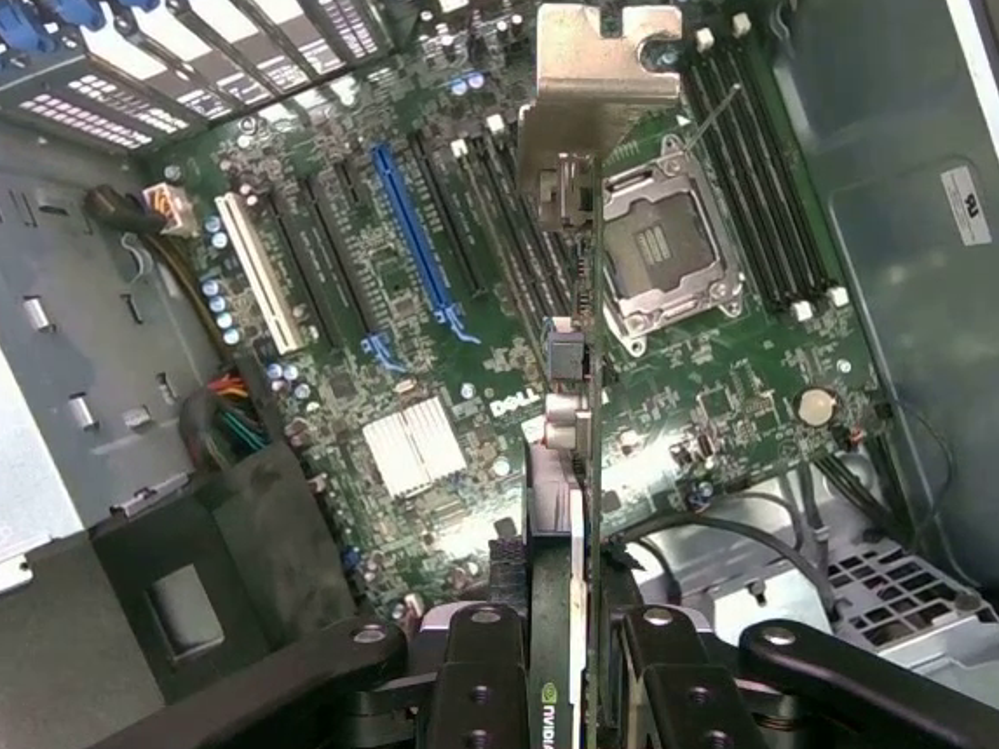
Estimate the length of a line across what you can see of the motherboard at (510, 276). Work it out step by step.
Real size ≈ 30.6 cm
Edge pixels: (262, 372), (802, 165)
Size in the image = √((802 - 262)² + (372 - 165)²) = 578 px
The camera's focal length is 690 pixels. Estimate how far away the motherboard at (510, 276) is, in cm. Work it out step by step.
Depth = focal length × real size / size in the image = 690 × 30.6 / 578 = 36.5 cm
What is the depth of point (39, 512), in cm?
22.3
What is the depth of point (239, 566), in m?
0.26
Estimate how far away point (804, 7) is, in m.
0.32
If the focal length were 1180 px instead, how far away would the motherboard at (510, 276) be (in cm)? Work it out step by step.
Depth = focal length × real size / size in the image = 1180 × 30.6 / 578 = 62.5 cm
